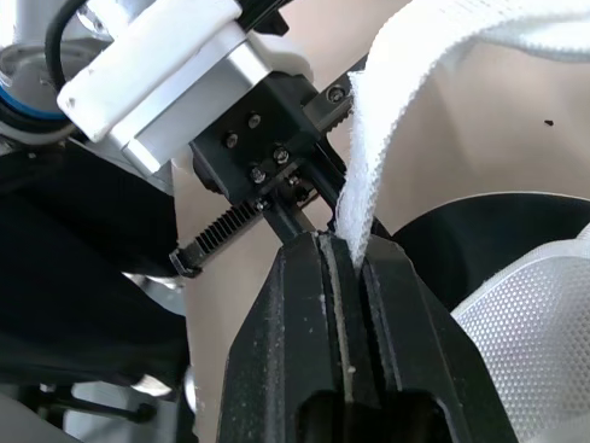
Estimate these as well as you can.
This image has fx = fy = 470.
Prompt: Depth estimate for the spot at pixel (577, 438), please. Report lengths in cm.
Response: approx. 10.1 cm

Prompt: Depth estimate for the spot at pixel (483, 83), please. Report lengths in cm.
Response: approx. 21.5 cm

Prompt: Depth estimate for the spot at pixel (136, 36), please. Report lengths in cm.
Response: approx. 10.5 cm

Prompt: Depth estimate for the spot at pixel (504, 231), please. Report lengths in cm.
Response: approx. 15.8 cm

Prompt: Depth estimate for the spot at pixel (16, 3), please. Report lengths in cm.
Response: approx. 20.1 cm

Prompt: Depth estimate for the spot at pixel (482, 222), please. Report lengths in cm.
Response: approx. 16.2 cm

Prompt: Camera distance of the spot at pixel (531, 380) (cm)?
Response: approx. 11.3 cm

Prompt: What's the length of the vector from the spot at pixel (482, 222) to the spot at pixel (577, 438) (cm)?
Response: approx. 7.7 cm

